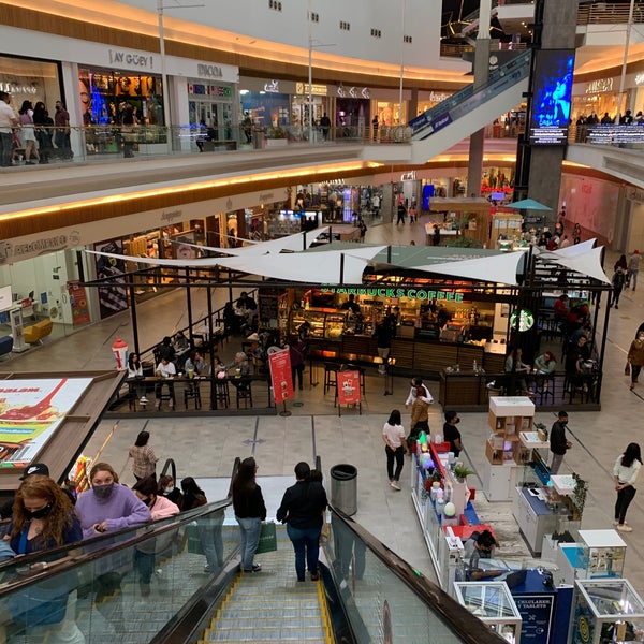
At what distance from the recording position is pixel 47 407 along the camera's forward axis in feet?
18.8

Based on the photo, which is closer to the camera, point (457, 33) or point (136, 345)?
point (136, 345)

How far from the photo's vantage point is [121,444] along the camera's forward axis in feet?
36.4

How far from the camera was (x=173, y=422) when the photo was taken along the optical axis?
1198 cm

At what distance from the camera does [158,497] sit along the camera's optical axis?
20.3 feet

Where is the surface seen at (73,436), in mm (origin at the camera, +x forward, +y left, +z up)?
(5320, 2047, -942)

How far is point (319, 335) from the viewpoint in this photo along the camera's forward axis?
606 inches

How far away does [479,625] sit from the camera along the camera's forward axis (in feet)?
8.78

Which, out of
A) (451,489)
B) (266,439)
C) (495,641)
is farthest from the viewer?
(266,439)

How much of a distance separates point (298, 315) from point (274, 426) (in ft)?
15.0

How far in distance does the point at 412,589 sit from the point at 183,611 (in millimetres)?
2368

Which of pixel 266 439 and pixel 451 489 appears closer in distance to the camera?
pixel 451 489

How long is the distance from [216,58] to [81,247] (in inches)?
345

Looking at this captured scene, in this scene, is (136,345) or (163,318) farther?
(163,318)

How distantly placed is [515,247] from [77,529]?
54.8 feet

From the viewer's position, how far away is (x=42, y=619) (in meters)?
2.97

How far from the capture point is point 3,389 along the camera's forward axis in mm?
6055

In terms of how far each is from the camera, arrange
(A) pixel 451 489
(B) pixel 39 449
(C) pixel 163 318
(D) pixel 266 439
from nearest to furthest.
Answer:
(B) pixel 39 449 → (A) pixel 451 489 → (D) pixel 266 439 → (C) pixel 163 318

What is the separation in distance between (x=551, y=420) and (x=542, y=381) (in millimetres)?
847

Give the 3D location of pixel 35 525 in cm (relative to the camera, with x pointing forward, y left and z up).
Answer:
(376, 166, -118)

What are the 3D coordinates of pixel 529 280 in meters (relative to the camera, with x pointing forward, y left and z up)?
(11.44, -3.68, 0.73)

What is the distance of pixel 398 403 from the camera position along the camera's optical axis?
42.7 feet

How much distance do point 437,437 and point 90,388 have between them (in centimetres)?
514
